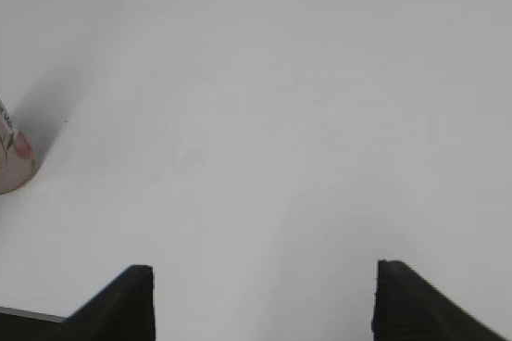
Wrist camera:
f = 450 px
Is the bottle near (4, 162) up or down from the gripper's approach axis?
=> down
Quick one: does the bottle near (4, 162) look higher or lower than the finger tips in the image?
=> higher
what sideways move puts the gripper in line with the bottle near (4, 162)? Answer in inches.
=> left 8.6 inches
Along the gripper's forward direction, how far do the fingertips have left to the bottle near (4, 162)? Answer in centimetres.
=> about 27.4 centimetres
